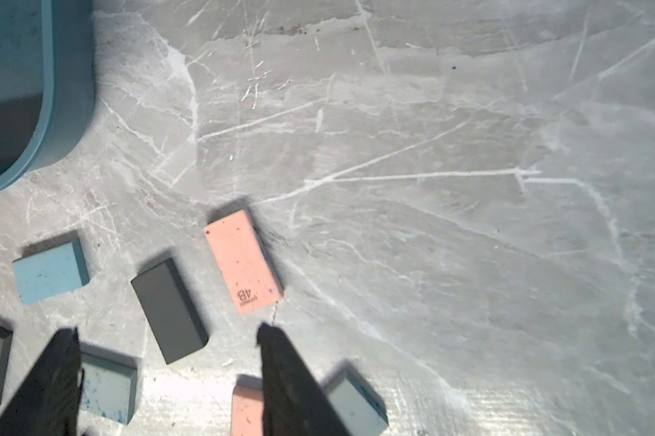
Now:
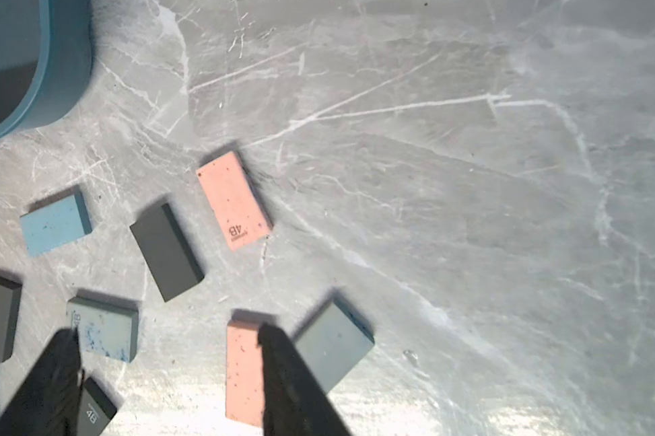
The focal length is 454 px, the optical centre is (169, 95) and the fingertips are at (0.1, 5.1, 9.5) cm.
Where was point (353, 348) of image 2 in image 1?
[366, 428]
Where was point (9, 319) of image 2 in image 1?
out of view
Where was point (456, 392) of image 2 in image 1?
out of view
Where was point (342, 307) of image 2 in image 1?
[354, 382]
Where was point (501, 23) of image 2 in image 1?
[534, 94]
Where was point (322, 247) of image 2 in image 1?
[335, 316]
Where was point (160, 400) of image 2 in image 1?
out of view
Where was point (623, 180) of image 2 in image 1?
out of view
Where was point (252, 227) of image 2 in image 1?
[262, 292]
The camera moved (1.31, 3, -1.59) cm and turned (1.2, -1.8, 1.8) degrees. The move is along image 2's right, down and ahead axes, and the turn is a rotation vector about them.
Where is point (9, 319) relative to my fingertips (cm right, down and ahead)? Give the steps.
Same point in image 1: out of view, so can't triangulate
Depth by eye ≈ 29.3 cm
Right of the camera ≈ -10.3 cm
Down from the camera ≈ 13.5 cm
From the fingertips = (right, down, depth) − fingertips = (-10.3, 13.5, 29.3) − (0.1, 5.1, 9.5) = (-10.4, 8.4, 19.8) cm
Is that point where the fingertips would close? no
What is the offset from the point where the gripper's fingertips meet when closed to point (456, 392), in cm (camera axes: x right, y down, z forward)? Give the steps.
Same point in image 1: out of view, so can't triangulate
Depth by eye ≈ 20.9 cm
Right of the camera ≈ 13.3 cm
Down from the camera ≈ 12.8 cm
From the fingertips = (right, down, depth) − fingertips = (13.3, 12.8, 20.9) − (0.1, 5.1, 9.5) = (13.2, 7.7, 11.4) cm
Is that point where the fingertips would close? no
